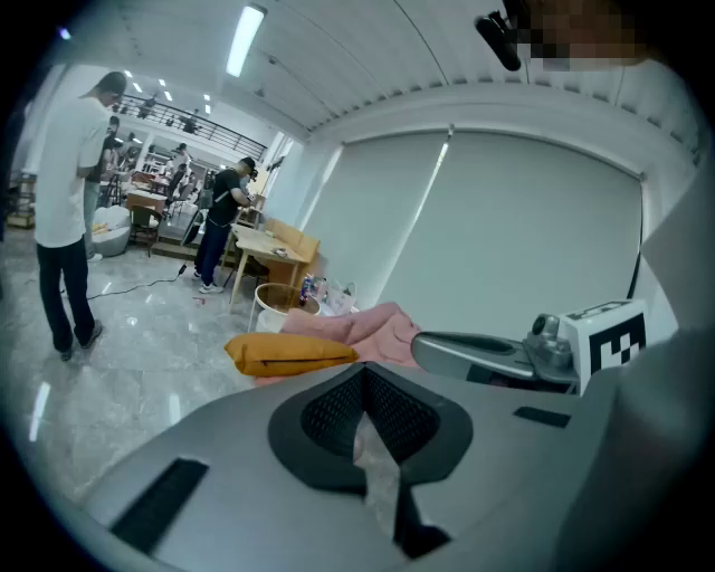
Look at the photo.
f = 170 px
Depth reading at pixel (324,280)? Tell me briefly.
That's 1.79 m.
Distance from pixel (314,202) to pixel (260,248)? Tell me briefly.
Close to 1.33 m.
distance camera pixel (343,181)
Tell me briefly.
Estimated at 2.11 m.
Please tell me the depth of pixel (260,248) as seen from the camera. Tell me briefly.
I'd estimate 1.52 m.
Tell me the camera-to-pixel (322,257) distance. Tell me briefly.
2.18 m from the camera.
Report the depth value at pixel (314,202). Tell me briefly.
Close to 2.45 m.
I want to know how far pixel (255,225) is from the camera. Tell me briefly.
Depth: 3.05 m.
